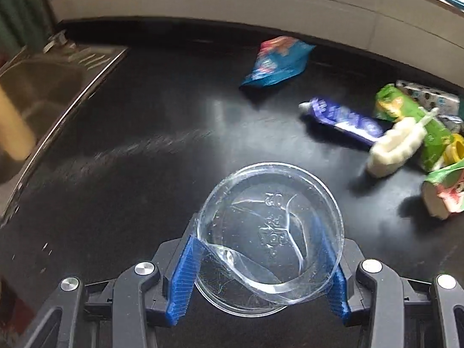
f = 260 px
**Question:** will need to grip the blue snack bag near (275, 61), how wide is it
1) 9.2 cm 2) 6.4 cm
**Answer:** 2) 6.4 cm

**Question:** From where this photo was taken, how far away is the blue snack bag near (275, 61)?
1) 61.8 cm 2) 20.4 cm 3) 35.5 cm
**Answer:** 3) 35.5 cm

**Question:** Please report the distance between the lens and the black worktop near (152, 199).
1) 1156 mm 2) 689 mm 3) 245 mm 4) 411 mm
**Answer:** 3) 245 mm

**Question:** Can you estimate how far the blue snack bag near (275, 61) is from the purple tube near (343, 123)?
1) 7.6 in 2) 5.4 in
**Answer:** 2) 5.4 in

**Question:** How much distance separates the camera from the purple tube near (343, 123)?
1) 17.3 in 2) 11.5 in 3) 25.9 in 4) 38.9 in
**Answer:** 2) 11.5 in

